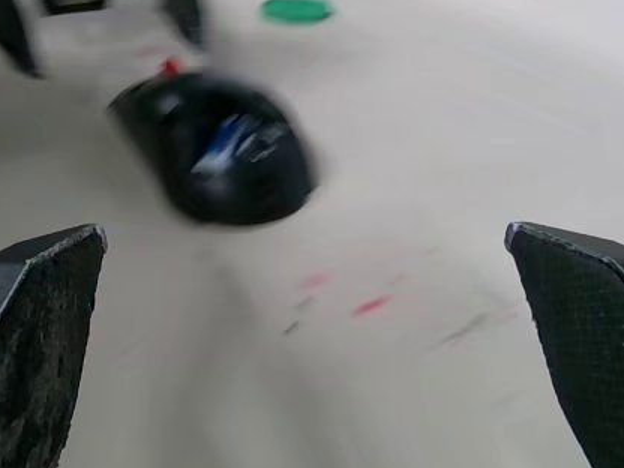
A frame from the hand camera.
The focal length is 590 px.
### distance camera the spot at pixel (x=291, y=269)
20.1 cm

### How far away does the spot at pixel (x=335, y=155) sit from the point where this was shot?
26.1 cm

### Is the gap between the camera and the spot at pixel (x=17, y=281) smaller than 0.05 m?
no

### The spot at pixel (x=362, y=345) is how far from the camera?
17.4 cm

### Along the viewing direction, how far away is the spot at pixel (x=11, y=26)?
24.2 cm

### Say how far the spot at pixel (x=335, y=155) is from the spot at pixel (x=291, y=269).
7.9 cm

